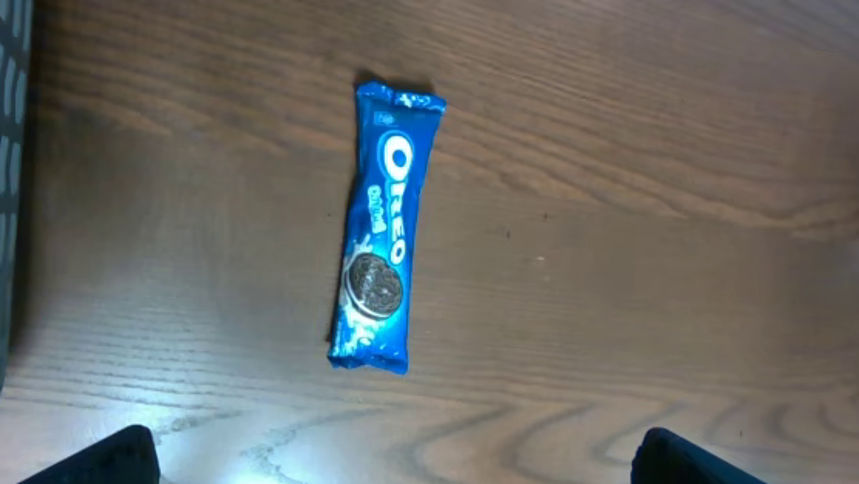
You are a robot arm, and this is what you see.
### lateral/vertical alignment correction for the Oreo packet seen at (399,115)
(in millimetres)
5 millimetres right, 22 millimetres up

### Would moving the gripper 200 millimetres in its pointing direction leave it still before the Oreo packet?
Yes

